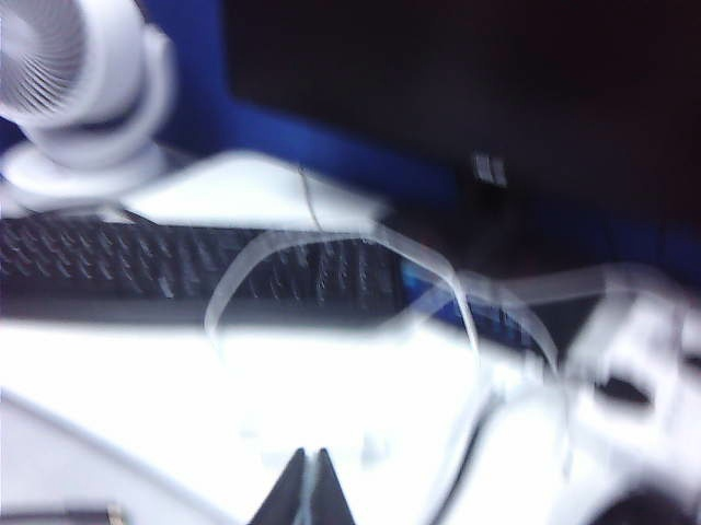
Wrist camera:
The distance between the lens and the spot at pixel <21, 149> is seven hundred eleven millimetres.
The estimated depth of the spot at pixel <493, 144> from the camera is four hundred twenty-nine millimetres.
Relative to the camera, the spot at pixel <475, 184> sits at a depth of four hundred ninety-four millimetres.
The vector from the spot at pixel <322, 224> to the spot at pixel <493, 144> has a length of two hundred thirty-two millimetres.
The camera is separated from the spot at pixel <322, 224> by five hundred eighty-nine millimetres.
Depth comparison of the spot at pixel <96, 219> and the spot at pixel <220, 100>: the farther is the spot at pixel <220, 100>.
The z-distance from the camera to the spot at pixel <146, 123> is six hundred sixty-nine millimetres.
